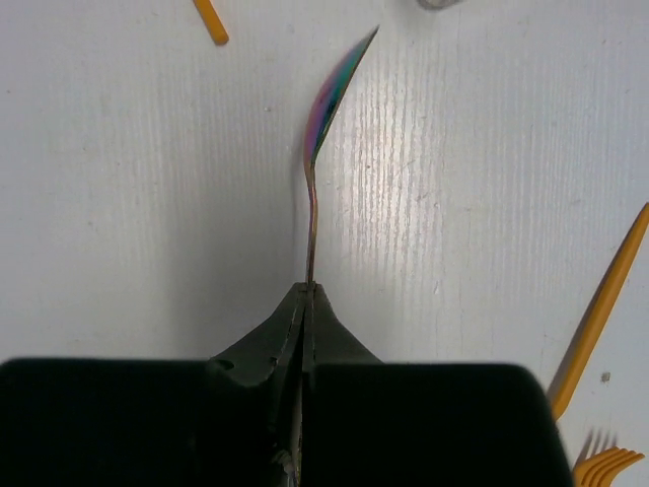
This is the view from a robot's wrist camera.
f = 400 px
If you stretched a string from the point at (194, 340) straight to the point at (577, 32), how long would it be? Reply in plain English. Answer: About 10.1 in.
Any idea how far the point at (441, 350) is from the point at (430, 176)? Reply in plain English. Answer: Estimated: 3.8 in.
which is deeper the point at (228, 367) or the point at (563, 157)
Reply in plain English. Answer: The point at (563, 157) sits farther back.
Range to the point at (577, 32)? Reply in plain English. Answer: Maybe 7.8 in.
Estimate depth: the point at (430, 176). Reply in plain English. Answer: It's about 8.2 in away.
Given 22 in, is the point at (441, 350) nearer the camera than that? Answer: Yes
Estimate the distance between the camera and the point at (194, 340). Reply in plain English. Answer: 8.5 in, roughly.
